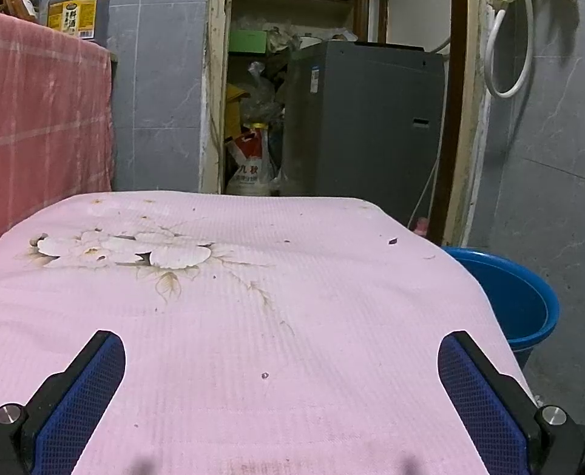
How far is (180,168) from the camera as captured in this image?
32.59 inches

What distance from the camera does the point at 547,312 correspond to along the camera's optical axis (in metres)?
0.41

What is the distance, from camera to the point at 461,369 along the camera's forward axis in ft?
0.31

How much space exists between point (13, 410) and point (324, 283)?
0.738 ft

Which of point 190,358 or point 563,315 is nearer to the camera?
point 190,358

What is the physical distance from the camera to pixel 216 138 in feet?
2.74

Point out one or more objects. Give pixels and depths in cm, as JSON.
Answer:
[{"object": "pink cloth", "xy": [252, 365], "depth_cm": 18.1}, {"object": "grey appliance", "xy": [361, 116], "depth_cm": 122.5}, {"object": "doorway", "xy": [337, 19], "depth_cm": 191.1}]

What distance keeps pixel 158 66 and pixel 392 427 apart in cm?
81.8

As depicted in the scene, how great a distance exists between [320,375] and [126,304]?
130mm

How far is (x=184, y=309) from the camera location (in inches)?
8.65

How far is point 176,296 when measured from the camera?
232mm

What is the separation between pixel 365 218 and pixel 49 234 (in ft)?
1.12

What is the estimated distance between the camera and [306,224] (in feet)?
1.33

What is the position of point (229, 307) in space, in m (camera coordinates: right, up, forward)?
(-0.039, -0.044, 0.226)

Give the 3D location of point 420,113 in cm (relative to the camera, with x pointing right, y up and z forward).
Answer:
(48.1, 45.6, 127.5)

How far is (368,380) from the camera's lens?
0.18 m

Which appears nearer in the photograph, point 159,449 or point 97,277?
point 159,449

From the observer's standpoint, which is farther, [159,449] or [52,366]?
[52,366]
